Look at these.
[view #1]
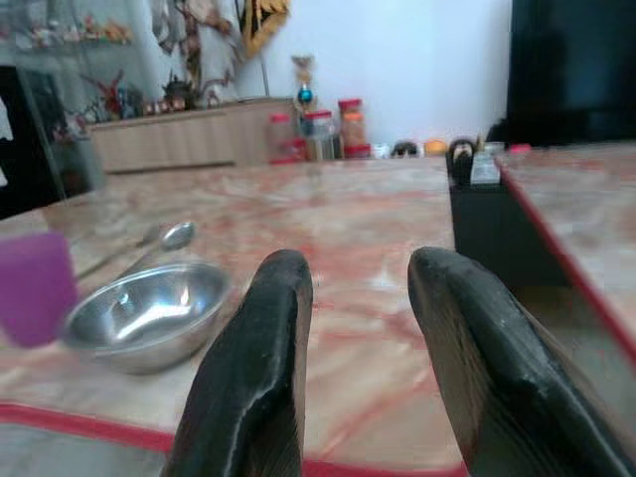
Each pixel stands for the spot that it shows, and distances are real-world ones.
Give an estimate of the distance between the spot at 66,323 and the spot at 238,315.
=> 28.5 cm
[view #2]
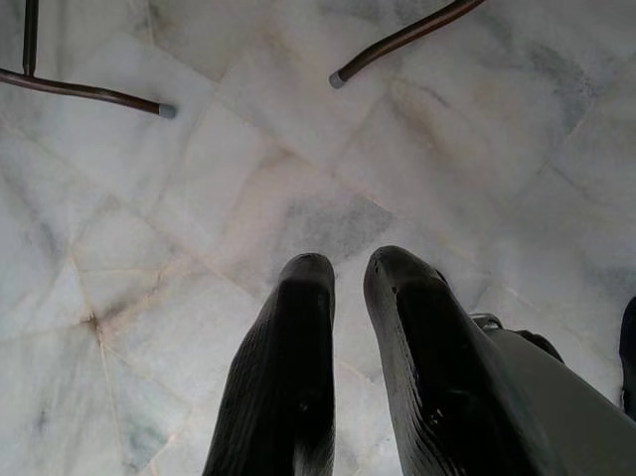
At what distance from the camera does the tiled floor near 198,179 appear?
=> 76.0 cm
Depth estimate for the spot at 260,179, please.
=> 73.2 cm
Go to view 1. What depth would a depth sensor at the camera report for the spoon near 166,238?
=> 53.9 cm
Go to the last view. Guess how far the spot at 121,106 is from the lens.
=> 82.3 cm
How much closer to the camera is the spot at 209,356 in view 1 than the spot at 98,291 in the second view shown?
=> 72.6 cm
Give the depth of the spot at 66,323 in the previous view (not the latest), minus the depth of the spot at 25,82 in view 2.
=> -41.7 cm
